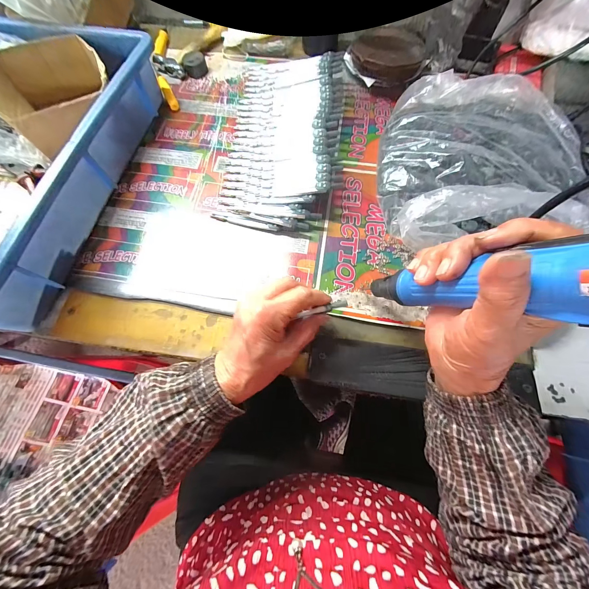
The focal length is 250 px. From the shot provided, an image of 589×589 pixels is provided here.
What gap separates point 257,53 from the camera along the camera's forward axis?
450 mm

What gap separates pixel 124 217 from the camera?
1.085 feet

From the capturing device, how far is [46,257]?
266 mm

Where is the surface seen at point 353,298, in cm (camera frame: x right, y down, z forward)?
(7.0, 0.5, 29.2)

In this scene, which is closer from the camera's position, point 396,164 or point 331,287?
point 331,287

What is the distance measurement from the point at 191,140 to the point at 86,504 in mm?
437

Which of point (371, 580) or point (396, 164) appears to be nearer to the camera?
point (371, 580)

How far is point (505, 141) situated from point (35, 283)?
1.840 ft

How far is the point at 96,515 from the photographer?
179 millimetres

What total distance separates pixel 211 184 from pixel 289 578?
1.404 ft

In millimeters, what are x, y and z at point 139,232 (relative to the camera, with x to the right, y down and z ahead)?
(-203, -82, 325)

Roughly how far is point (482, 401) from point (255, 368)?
16.8 centimetres

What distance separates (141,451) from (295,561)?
0.16m

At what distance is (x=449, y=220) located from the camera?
272 mm

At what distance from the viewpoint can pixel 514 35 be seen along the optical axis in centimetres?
43.3

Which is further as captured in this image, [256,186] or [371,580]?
[256,186]

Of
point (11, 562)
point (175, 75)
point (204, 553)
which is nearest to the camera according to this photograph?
point (11, 562)

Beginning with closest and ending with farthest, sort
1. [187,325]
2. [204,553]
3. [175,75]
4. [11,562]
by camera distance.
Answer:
[11,562], [187,325], [204,553], [175,75]

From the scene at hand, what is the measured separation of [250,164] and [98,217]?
0.21 metres

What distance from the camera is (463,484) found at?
20.6 cm

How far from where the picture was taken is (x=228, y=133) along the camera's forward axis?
388mm

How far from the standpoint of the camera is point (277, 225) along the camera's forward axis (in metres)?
0.32

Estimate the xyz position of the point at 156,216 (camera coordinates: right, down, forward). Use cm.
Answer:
(-18.6, -10.5, 33.4)
